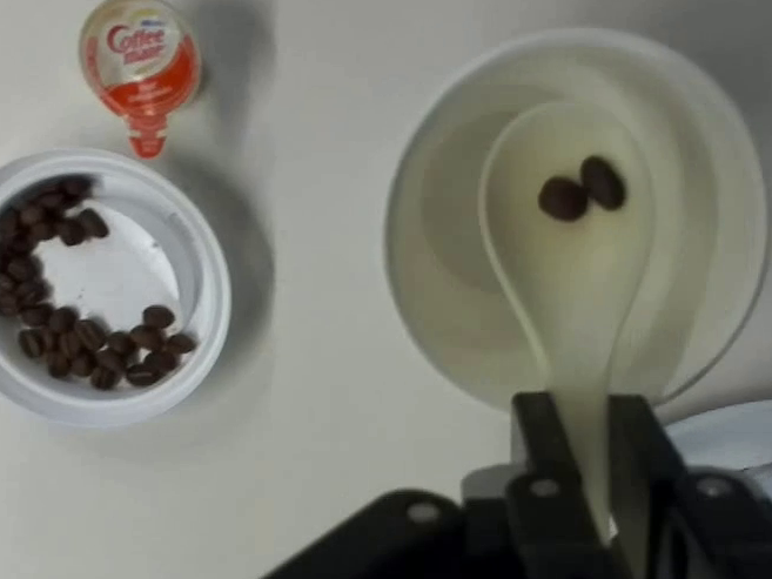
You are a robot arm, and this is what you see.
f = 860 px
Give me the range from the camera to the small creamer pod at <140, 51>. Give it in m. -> 0.256 m.
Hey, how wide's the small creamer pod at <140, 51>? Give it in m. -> 0.034 m.
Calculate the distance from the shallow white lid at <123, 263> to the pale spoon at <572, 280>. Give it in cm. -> 17.8 cm.
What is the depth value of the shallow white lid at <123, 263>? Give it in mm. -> 298 mm.
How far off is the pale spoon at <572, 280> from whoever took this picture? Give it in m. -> 0.183 m.
